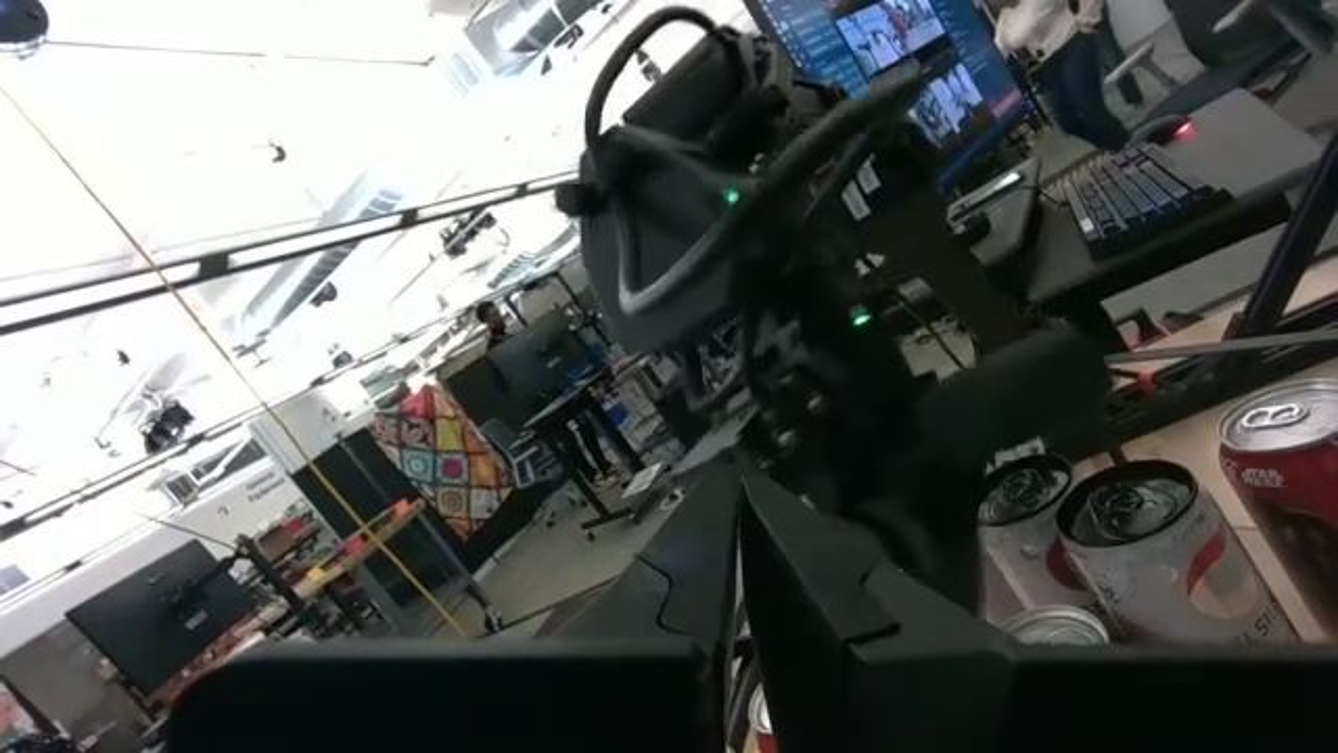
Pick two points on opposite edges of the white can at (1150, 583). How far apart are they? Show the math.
Physical span ≈ 5.5 cm
Opposite edges: (1106, 612), (1232, 533)
Span in pixels = √((1232 − 1106)² + (612 − 533)²) = 149 px
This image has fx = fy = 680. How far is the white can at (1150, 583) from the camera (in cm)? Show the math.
Distance = focal length × physical span / span in pixels = 680 × 5.5 / 149 = 25.1 cm
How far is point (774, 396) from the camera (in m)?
0.25
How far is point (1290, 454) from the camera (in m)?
0.29
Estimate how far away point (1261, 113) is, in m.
1.00
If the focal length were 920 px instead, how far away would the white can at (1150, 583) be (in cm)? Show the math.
Distance = focal length × physical span / span in pixels = 920 × 5.5 / 149 = 34.0 cm
